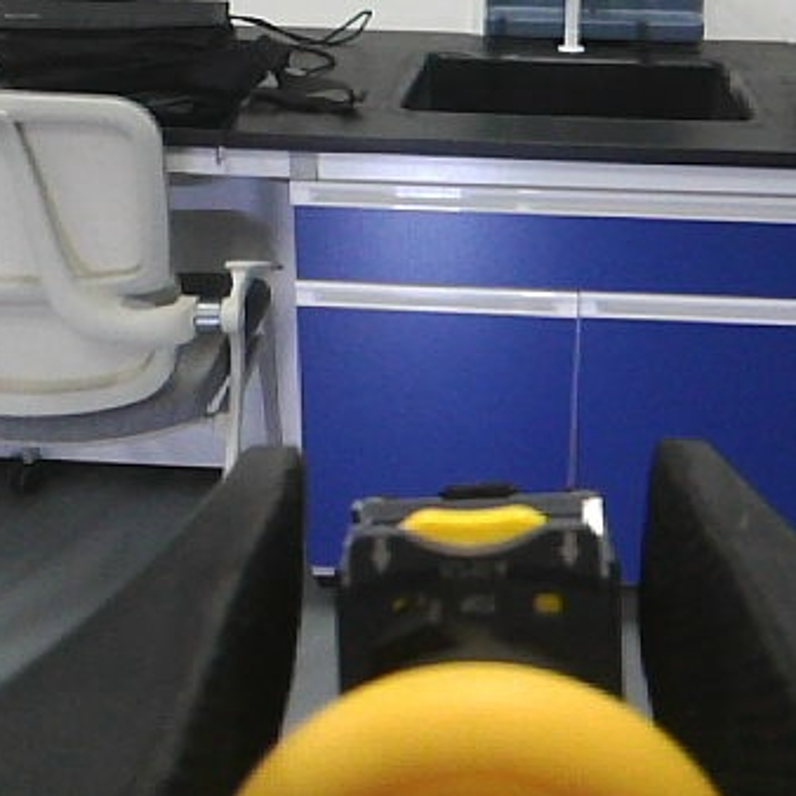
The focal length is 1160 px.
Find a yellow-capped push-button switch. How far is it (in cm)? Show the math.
Location: (488, 526)
Edges: (401, 529), (542, 524)
Size in pixels = sqrt((542 - 401)^2 + (529 - 524)^2) = 141 px
True size: about 1.3 cm
Depth = focal length * true size / size in pixels = 1160 * 1.3 / 141 = 10.7 cm
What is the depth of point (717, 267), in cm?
156.8
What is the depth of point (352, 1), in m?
2.228
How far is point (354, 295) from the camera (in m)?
1.614
